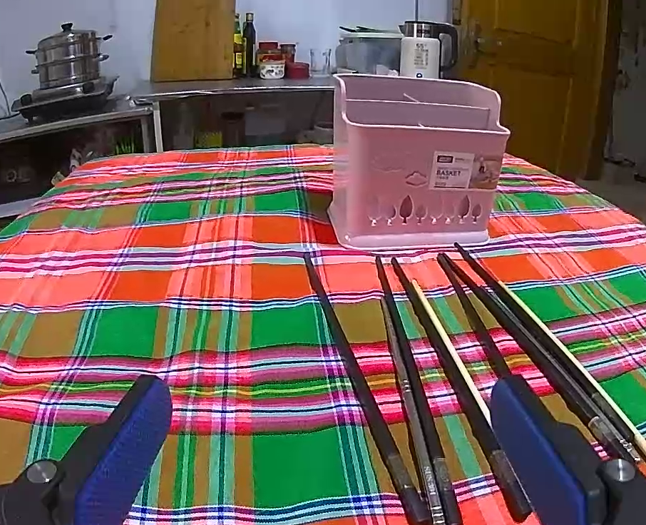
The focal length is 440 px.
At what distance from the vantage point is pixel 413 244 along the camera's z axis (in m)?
0.389

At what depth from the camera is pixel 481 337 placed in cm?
27.2

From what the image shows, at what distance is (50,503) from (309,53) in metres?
1.894

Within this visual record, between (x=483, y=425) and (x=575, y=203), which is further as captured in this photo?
(x=575, y=203)

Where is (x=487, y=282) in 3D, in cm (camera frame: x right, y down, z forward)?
(13.2, 1.7, 33.6)

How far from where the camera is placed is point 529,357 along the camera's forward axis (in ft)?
0.848

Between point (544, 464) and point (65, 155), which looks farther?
point (65, 155)

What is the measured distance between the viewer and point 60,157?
51.17 inches

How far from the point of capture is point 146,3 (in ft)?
4.687

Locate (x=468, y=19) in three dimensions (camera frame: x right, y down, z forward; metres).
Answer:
(0.564, -0.951, 1.461)

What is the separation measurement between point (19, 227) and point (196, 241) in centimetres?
22.9

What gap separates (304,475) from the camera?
187 millimetres

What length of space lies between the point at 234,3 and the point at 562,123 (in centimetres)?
158.6

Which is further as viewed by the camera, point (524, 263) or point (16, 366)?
point (524, 263)

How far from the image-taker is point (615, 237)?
409 mm

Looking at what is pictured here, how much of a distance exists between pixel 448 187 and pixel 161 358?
26.9 centimetres

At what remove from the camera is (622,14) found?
8.135 ft
